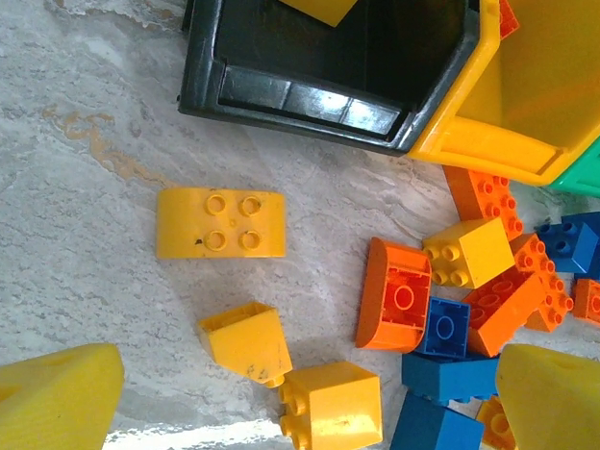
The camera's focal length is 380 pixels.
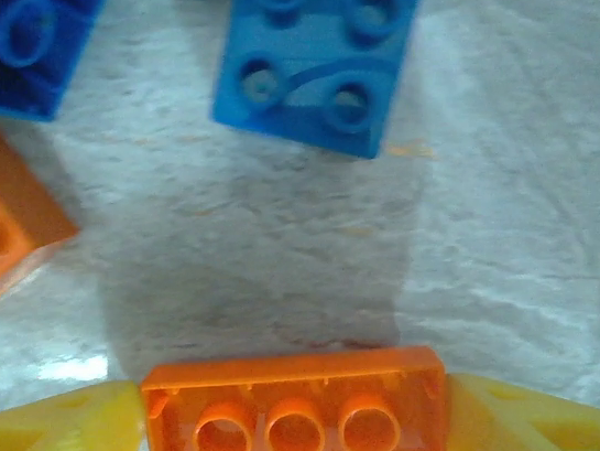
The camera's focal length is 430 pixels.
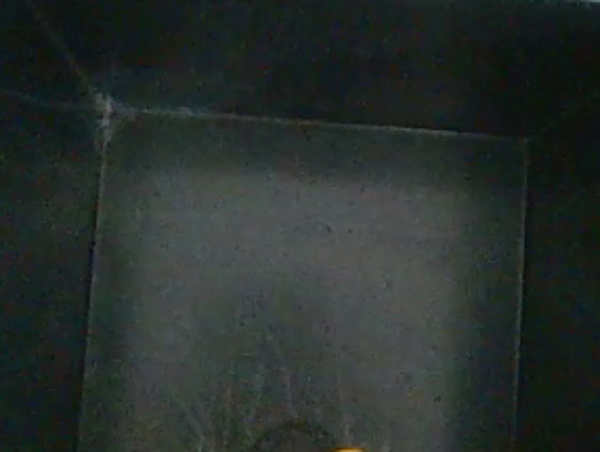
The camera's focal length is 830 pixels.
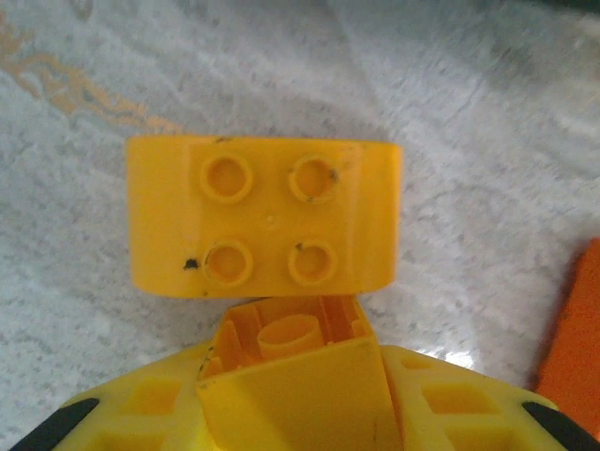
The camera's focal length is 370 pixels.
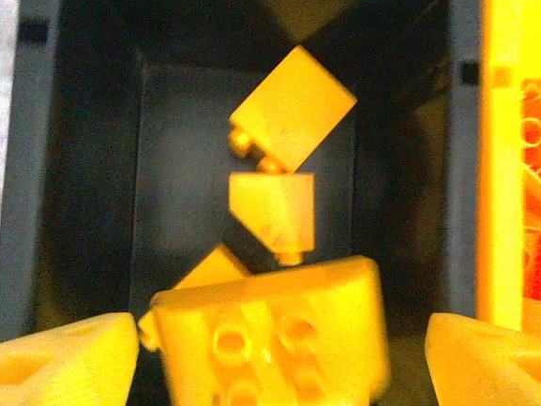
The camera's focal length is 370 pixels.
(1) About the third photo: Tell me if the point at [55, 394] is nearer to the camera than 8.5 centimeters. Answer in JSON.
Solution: {"estimate": false}
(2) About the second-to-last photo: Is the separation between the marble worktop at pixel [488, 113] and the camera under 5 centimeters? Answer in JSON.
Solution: {"estimate": false}
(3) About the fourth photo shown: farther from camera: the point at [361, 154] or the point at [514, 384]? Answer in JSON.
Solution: {"estimate": "point at [514, 384]"}
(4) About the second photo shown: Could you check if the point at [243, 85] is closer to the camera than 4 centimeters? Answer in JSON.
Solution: {"estimate": false}
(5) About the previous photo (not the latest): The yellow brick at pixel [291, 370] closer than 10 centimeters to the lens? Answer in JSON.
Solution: {"estimate": true}
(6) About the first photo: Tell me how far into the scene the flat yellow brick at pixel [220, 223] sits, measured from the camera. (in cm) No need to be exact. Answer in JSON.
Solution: {"estimate_cm": 17}
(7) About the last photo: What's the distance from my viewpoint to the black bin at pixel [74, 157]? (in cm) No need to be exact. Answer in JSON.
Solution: {"estimate_cm": 10}
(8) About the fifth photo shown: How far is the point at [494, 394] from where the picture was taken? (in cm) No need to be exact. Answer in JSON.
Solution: {"estimate_cm": 6}
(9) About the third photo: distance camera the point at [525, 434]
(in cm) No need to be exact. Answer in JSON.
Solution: {"estimate_cm": 18}
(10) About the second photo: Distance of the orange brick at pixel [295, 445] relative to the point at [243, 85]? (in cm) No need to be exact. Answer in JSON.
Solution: {"estimate_cm": 7}
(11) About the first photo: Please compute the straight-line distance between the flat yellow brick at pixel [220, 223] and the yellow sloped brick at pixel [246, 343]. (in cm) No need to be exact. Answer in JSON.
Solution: {"estimate_cm": 5}
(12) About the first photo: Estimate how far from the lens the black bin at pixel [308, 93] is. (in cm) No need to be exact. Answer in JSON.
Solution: {"estimate_cm": 17}
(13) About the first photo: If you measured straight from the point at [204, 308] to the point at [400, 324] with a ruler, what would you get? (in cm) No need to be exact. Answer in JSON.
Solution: {"estimate_cm": 10}
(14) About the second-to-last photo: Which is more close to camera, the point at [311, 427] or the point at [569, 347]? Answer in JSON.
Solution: {"estimate": "point at [311, 427]"}
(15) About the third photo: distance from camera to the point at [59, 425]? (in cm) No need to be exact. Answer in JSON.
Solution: {"estimate_cm": 17}
